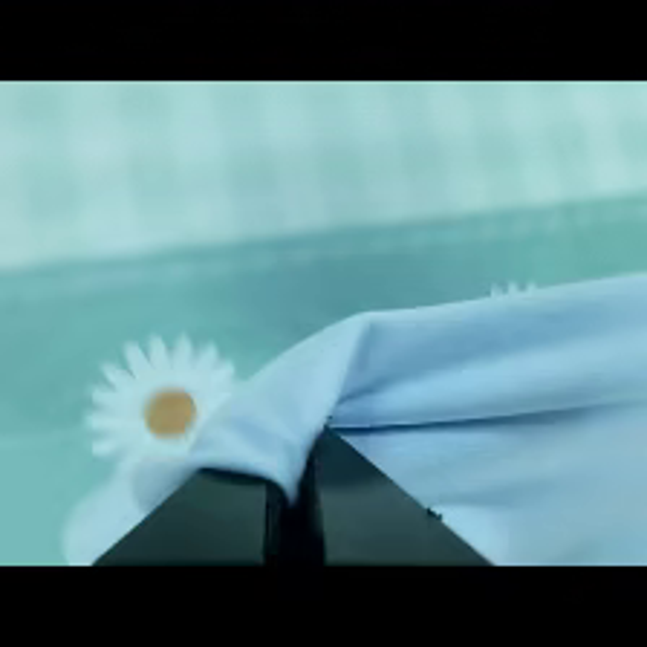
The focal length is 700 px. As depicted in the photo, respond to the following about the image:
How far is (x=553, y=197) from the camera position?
2.044 ft

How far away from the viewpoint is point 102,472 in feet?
1.598

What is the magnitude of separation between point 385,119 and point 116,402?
0.318 meters

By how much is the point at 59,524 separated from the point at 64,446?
0.172 ft

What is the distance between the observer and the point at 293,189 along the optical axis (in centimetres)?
55.4

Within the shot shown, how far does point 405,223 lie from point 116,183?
0.233 metres

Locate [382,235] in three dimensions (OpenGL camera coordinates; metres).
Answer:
(0.067, 0.082, -0.571)

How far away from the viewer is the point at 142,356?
0.502 metres

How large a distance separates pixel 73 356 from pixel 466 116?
387 mm

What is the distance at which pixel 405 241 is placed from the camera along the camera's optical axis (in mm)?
576

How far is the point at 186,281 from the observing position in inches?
20.48

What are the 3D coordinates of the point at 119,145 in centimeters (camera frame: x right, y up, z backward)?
(-13.7, 14.3, -52.4)

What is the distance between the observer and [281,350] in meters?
0.533

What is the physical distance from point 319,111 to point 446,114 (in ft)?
0.381

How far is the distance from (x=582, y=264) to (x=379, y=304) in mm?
202

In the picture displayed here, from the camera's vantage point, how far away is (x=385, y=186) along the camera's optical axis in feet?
1.892

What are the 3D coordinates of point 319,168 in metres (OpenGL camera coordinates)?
(0.014, 0.134, -0.562)

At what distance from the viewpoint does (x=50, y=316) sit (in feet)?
1.605

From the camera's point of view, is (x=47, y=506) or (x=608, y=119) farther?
(x=608, y=119)
